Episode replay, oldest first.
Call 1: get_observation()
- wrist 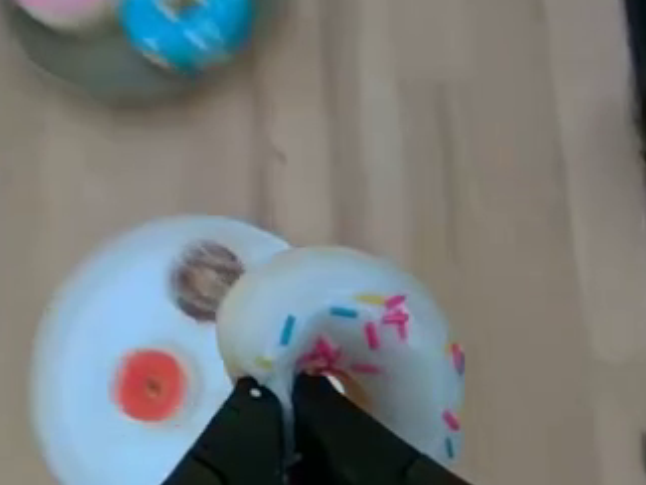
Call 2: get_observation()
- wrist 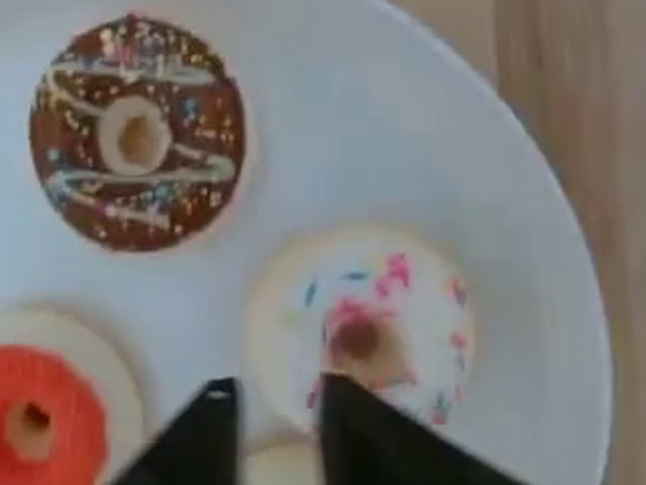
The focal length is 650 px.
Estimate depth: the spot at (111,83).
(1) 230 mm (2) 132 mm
2
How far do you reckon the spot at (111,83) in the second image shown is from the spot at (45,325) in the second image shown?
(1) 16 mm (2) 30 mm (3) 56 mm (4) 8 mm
3
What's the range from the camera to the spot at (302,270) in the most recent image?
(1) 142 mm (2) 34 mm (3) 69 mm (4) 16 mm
1
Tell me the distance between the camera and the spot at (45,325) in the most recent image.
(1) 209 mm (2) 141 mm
2
